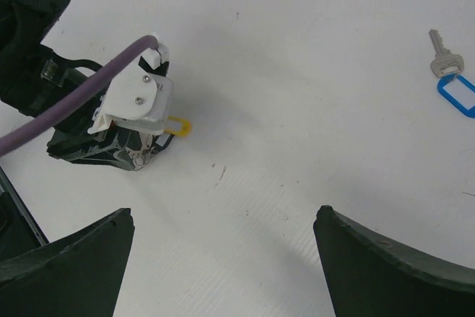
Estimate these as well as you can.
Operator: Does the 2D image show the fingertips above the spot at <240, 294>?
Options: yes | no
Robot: yes
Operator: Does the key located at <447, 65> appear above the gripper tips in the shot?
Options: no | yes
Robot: yes
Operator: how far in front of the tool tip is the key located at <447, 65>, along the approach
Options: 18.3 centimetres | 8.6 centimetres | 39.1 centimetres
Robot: 18.3 centimetres
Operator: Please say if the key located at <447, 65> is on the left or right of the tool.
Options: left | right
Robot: right
